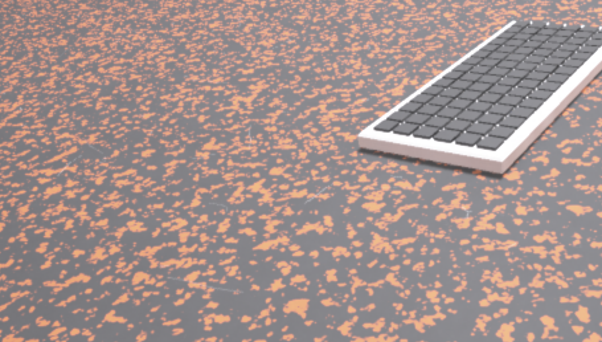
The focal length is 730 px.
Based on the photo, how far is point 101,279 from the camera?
497 millimetres

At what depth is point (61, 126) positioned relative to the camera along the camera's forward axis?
761 millimetres

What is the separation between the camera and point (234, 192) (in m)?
0.571

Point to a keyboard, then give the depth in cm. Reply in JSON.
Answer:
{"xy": [496, 96], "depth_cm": 60.7}

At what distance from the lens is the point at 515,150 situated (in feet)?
1.740

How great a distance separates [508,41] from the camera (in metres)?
0.721

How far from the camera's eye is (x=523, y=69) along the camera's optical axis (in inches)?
25.62

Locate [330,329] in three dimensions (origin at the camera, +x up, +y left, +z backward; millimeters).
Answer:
(-89, -16, -405)

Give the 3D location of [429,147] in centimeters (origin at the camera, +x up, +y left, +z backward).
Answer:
(1.8, -9.9, -55.4)

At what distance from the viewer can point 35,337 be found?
45.3 centimetres

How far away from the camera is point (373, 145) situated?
58.9 centimetres
